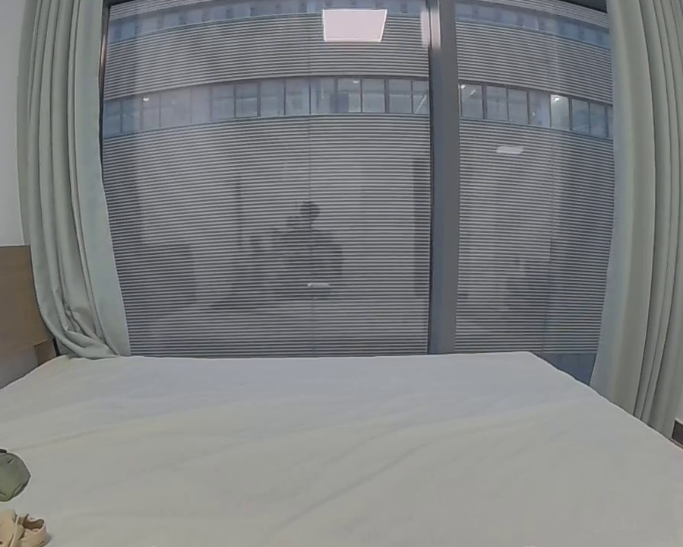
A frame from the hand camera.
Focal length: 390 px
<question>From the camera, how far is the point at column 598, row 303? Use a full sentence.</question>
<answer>Along the camera's viewing axis, the point at column 598, row 303 is 58.9 in out.</answer>
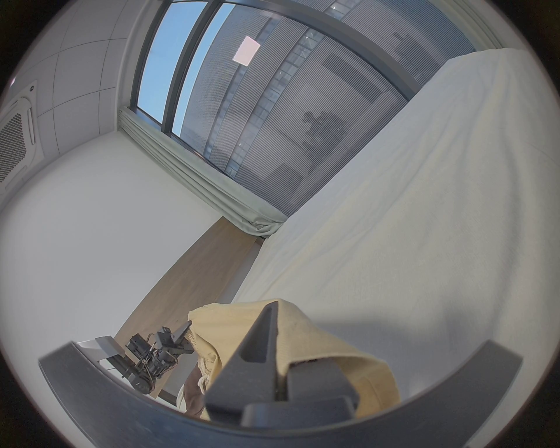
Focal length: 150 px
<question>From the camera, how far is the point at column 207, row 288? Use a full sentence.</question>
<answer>Along the camera's viewing axis, the point at column 207, row 288 is 37.1 in out.</answer>
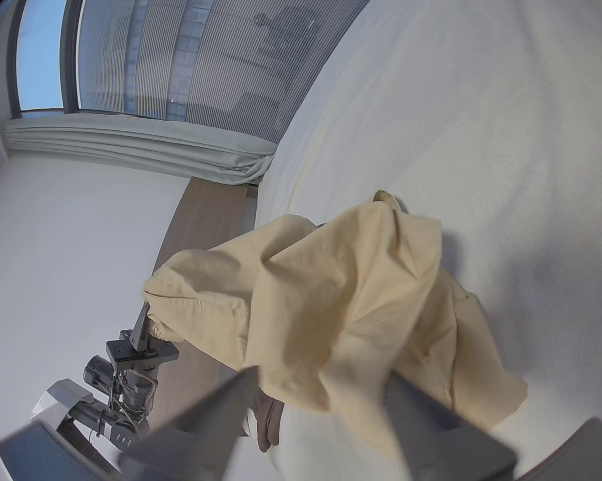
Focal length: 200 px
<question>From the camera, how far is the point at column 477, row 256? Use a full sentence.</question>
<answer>Along the camera's viewing axis, the point at column 477, row 256 is 4.7 in out.</answer>
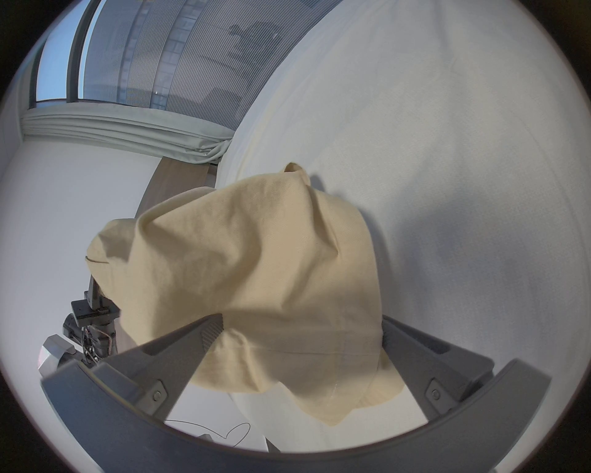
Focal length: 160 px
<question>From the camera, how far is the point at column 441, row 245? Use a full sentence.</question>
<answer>Along the camera's viewing axis, the point at column 441, row 245 is 3.1 in out.</answer>
